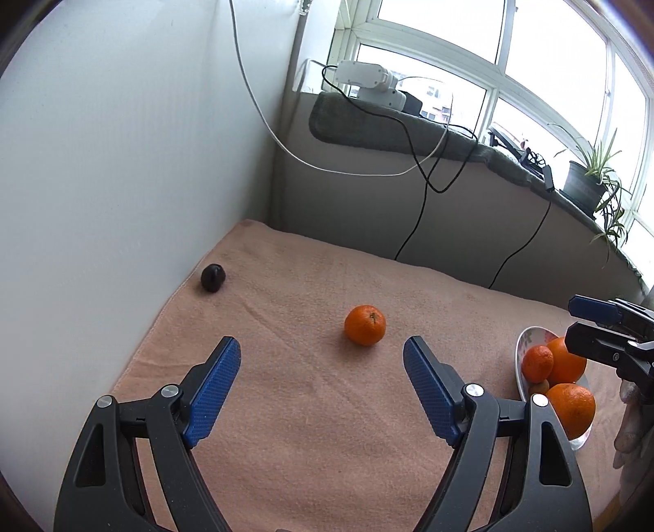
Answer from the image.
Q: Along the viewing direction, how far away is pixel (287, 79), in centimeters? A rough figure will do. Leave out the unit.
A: 32
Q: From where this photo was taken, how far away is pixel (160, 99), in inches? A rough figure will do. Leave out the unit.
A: 4
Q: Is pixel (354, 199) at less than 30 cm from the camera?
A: Nope.
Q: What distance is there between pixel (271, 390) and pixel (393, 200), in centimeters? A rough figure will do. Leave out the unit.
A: 36
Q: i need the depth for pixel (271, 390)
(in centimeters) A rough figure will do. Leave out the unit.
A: 17
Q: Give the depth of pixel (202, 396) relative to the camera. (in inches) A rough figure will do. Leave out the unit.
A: 3
